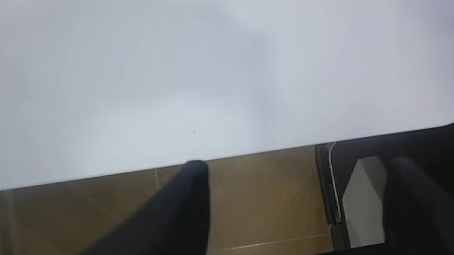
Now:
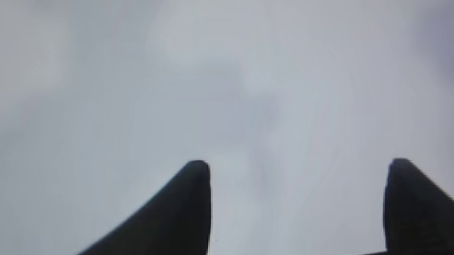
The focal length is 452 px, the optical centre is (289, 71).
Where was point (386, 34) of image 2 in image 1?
out of view
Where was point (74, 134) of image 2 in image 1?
[34, 20]
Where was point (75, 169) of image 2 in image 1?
[39, 58]
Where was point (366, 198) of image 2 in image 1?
[346, 87]
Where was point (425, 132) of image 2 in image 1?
[412, 20]
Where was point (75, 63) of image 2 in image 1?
out of view
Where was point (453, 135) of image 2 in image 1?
[440, 24]
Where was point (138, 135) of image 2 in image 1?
[105, 22]
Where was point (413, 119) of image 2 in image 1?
[399, 6]
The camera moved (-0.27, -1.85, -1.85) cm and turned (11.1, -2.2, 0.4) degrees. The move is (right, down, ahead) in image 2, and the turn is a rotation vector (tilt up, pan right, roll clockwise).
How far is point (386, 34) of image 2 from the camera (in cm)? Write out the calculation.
Match in image 1: out of view, so can't triangulate
Depth by eye ≈ 32.5 cm
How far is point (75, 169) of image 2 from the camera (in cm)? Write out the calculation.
Match in image 1: (39, 58)
Lens distortion: small
With the camera's turn undone = (39, 58) rotated by (-11.1, 2.2, -0.4) degrees = (58, 147)
Shift in y = 147 - 169 = -22 px
Pixels from centre = 147 - 71 = 76 px
Depth = (focal length * move down - pixels from centre * move ahead) / shift = (452 * (-1.85) - 76 * (-1.85)) / (-22) = (-836.2 - (-140.6)) / (-22) = -695.6 / (-22) = 31.6 cm
